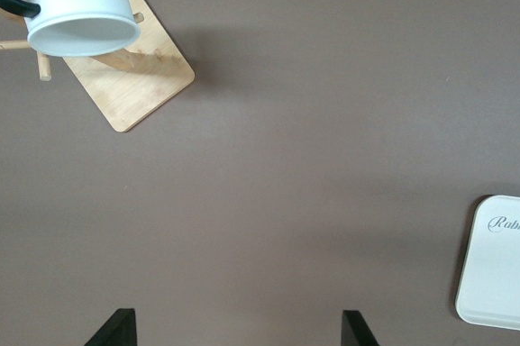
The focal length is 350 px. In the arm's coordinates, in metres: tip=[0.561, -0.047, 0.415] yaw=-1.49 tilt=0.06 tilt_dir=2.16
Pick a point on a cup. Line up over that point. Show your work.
Cup: at (78, 16)
Where the gripper would land: (268, 204)
Offset right in the image ≈ -0.137 m
Offset up in the image ≈ 0.193 m
Image right, in the arm's axes = (cos(yaw), sin(yaw)) = (cos(-1.49), sin(-1.49)) = (0.081, -0.997)
Image up, in the arm's axes = (-sin(yaw), cos(yaw)) = (0.997, 0.081)
Move = offset right * image right + offset up * image up = -0.137 * (0.081, -0.997) + 0.193 * (0.997, 0.081) = (0.181, 0.152) m
Goal = tip + move = (0.561, -0.047) + (0.181, 0.152) = (0.742, 0.105) m
Distance to move = sqrt(0.181^2 + 0.152^2) = 0.236 m
Lined up to begin with (within 0.02 m)? 0.236 >= 0.02, so no
